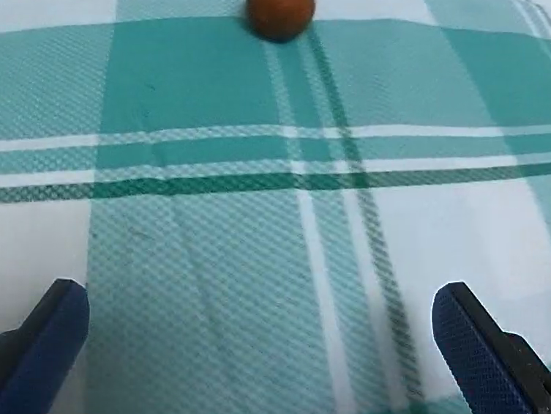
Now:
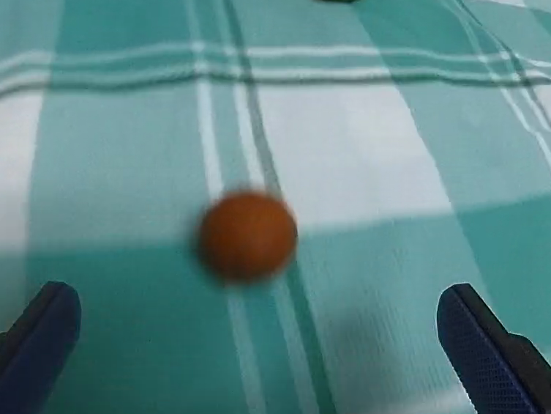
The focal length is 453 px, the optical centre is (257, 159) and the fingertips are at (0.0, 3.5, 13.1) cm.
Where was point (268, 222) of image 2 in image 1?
out of view
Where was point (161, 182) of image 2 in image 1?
out of view
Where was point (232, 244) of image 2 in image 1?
[267, 0]
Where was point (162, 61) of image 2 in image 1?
out of view
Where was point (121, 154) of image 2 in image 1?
out of view
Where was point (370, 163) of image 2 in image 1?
out of view
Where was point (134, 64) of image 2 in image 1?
out of view
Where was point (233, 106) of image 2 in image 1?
out of view
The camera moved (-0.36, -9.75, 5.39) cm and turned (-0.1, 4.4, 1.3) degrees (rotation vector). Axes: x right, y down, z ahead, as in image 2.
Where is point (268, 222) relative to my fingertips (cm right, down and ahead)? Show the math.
Same point in image 1: out of view, so can't triangulate
Estimated depth ~ 13.9 cm
Right of the camera = (x - centre x) * depth / focal length = (268 - 257) * 13.9 / 453 = 0.3 cm
Down from the camera = (y - centre y) * depth / focal length = (222 - 159) * 13.9 / 453 = 1.9 cm
Offset = (right, down, depth) - fingertips = (0.3, 1.9, 13.9) - (0.0, 3.5, 13.1) = (0.3, -1.6, 0.8) cm
Between the fingers? maybe
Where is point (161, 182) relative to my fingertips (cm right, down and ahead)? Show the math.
Same point in image 1: out of view, so can't triangulate
Estimated depth ~ 17.1 cm
Right of the camera = (x - centre x) * depth / focal length = (161 - 257) * 17.1 / 453 = -3.6 cm
Down from the camera = (y - centre y) * depth / focal length = (182 - 159) * 17.1 / 453 = 0.9 cm
Offset = (right, down, depth) - fingertips = (-3.6, 0.9, 17.1) - (0.0, 3.5, 13.1) = (-3.6, -2.6, 4.0) cm
Between the fingers? no
